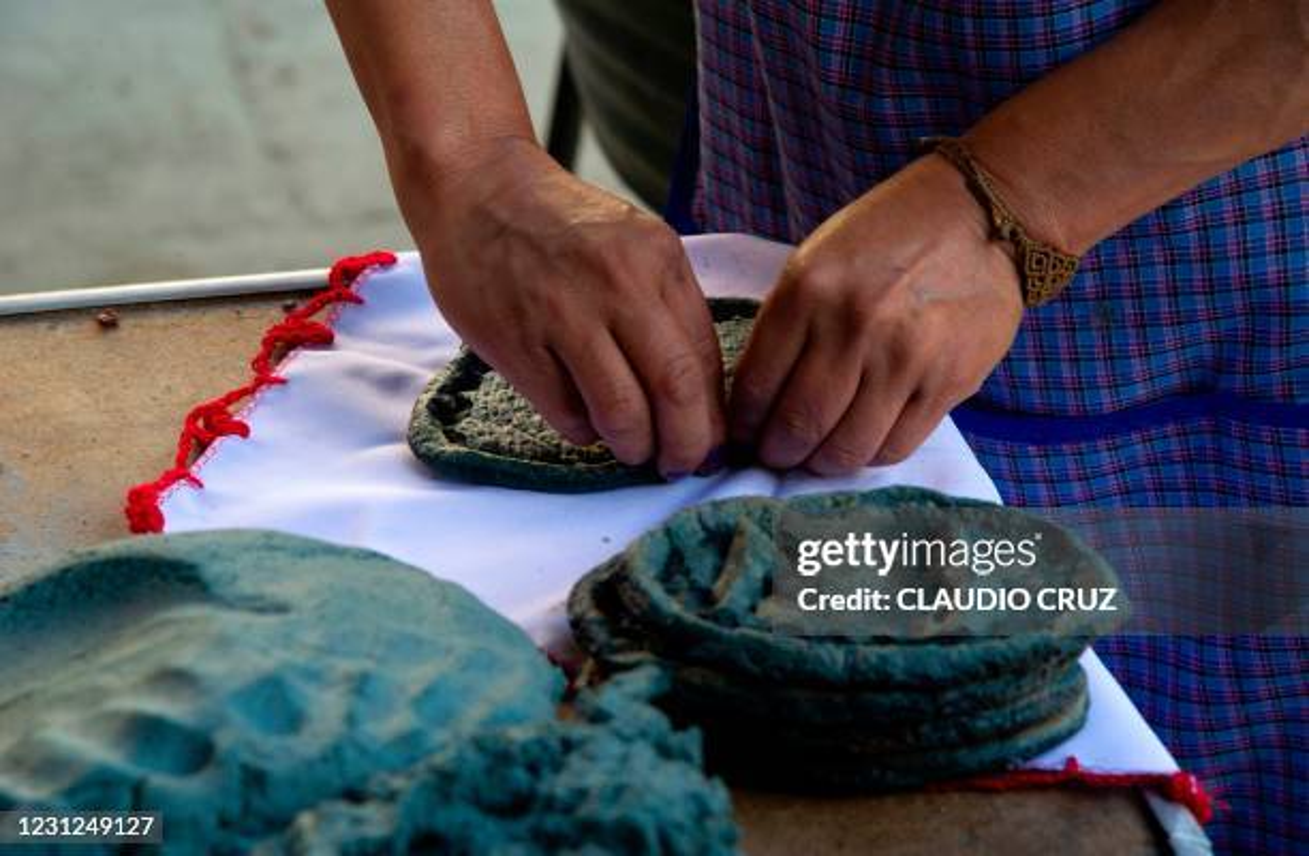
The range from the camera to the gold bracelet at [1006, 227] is 75.1 centimetres.
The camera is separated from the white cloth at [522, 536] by 73.9 centimetres.
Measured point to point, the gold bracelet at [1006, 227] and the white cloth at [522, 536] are 17.2 centimetres apart.
